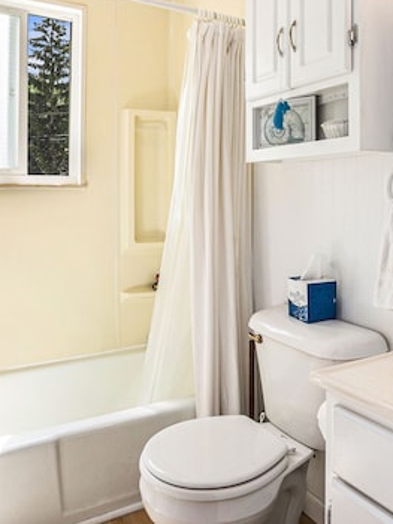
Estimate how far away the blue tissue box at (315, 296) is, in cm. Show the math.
Opposite edges: (287, 300), (337, 300)
Real size: about 17.6 cm
Size in pixels = 337 - 287 = 50 px
Focal length: about 470 px
Depth = focal length * real size / size in pixels = 470 * 17.6 / 50 = 165.4 cm
